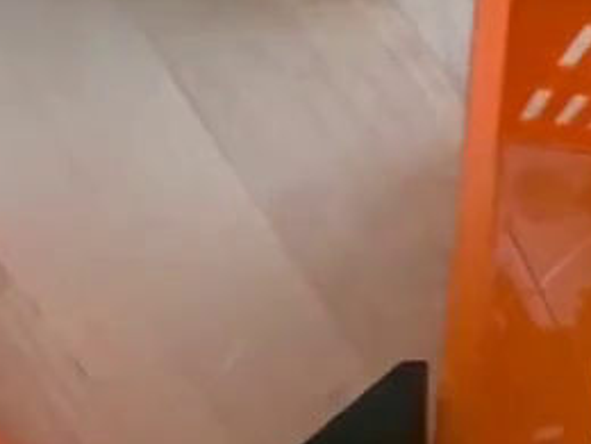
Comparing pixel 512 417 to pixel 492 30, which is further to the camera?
pixel 512 417

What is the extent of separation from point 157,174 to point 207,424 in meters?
0.048

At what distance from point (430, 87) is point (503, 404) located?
0.063 m

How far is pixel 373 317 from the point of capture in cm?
14.3

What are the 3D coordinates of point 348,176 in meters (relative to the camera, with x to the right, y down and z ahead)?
(0.011, -0.009, 0.145)

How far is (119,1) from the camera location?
0.492 ft

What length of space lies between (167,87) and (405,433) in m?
0.091

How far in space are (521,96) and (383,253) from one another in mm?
42

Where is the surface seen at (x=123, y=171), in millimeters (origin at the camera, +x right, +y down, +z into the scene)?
(-31, -9, 147)

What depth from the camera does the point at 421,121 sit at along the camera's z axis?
0.477 ft

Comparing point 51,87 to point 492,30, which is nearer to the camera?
point 492,30

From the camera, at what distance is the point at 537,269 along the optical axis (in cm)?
13.8

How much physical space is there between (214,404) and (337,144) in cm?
5.4

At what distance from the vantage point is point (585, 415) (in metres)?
0.137

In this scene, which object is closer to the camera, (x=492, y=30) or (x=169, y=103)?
(x=492, y=30)

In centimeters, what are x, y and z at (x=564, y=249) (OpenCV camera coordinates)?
(5.2, 0.5, 13.7)

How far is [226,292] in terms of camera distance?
5.68 inches

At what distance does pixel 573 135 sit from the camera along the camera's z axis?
0.130m

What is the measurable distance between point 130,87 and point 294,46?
0.103 ft

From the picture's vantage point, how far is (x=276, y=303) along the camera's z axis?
14.4 cm

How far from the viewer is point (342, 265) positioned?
144mm
